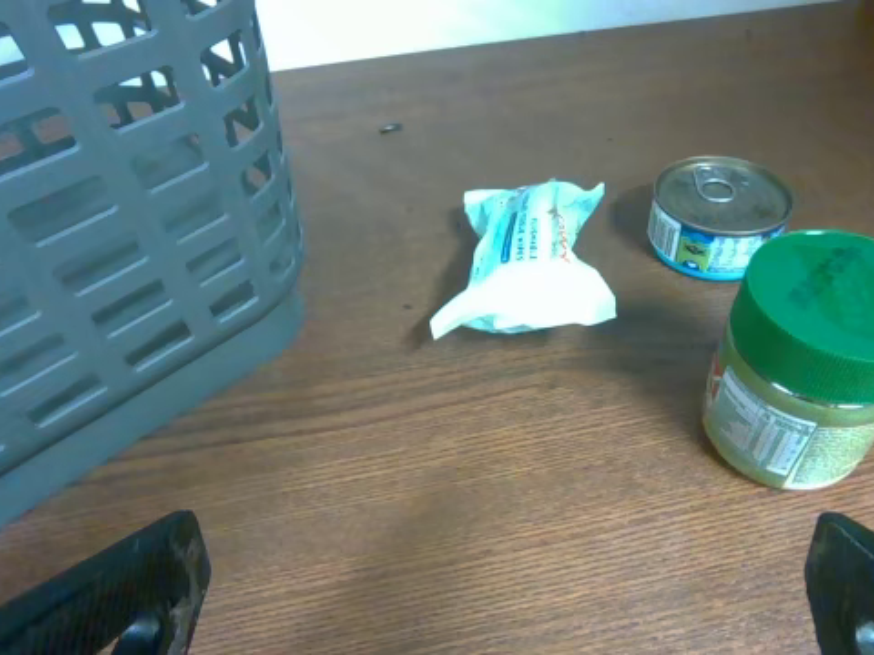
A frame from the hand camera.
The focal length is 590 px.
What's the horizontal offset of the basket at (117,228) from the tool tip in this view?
13.7 cm to the left.

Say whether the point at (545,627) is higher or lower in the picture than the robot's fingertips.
Lower.

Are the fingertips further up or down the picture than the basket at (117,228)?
Down.

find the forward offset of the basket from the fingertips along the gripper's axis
12.6 cm.

